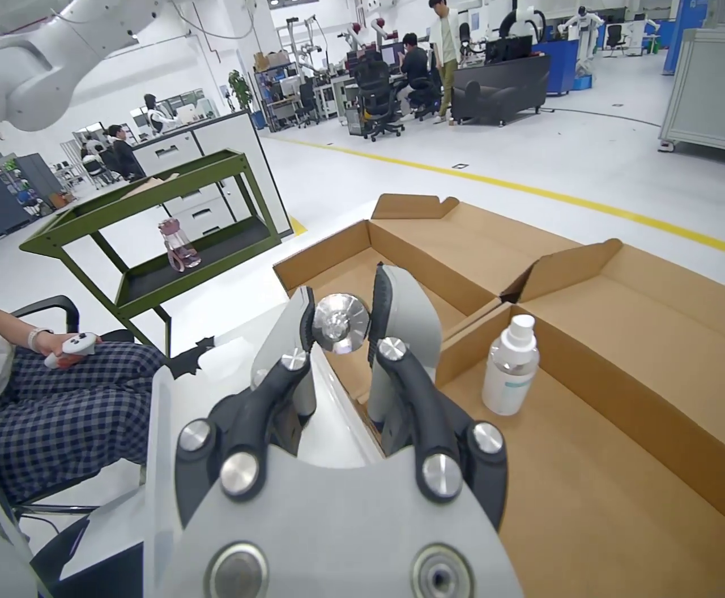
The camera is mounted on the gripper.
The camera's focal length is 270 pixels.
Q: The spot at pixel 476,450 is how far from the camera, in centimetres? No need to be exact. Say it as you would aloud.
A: seven centimetres
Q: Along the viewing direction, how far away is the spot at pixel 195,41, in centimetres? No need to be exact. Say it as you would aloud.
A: five hundred eight centimetres
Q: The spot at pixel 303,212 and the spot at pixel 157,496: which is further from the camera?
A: the spot at pixel 303,212
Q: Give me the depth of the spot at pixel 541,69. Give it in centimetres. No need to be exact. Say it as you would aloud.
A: two hundred ninety-nine centimetres
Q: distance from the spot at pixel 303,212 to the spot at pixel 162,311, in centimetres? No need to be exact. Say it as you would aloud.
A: one hundred forty-four centimetres
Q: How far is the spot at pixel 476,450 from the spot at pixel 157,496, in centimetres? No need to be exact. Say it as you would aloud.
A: thirty centimetres
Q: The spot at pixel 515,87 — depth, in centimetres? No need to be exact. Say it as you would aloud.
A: two hundred ninety-nine centimetres
